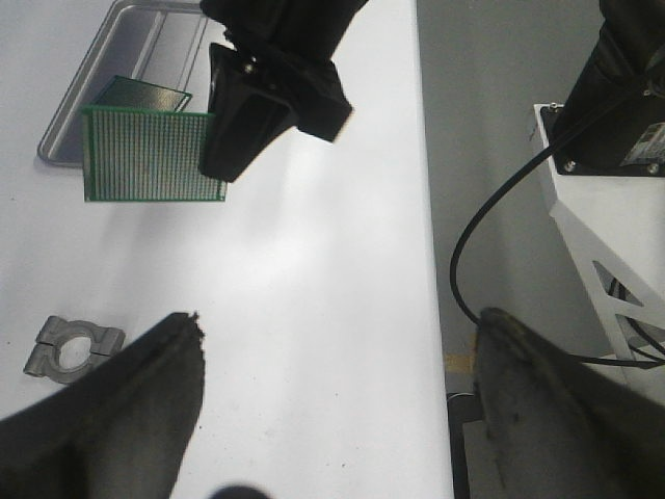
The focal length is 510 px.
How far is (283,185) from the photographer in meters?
0.42

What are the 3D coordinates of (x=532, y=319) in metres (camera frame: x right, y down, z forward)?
(0.451, 0.211, 1.161)

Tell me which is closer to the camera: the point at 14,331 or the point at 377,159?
the point at 14,331

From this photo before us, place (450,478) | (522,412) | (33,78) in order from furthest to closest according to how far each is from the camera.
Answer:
1. (33,78)
2. (450,478)
3. (522,412)

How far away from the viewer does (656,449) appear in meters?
0.06

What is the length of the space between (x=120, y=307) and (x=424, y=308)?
215 mm

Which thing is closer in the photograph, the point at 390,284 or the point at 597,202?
the point at 390,284

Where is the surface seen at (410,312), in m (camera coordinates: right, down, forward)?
(0.055, 0.061, 0.363)

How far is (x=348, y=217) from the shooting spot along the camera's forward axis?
40.8cm

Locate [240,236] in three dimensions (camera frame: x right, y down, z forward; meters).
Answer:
(-0.072, 0.008, 0.396)

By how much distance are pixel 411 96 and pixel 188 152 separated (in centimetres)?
26.8

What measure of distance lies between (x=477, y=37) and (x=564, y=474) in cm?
179.8

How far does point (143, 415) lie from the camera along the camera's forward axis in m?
0.09

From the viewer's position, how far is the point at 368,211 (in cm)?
41.2

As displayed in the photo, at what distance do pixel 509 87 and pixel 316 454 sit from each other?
58.24 inches

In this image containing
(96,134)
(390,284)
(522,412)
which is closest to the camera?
(522,412)

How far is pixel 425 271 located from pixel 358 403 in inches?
4.33

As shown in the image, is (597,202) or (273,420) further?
(597,202)

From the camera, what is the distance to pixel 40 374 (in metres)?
0.32

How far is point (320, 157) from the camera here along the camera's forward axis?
444mm

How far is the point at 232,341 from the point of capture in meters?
0.35

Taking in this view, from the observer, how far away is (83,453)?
0.07 m

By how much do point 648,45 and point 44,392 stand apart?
1.492 ft
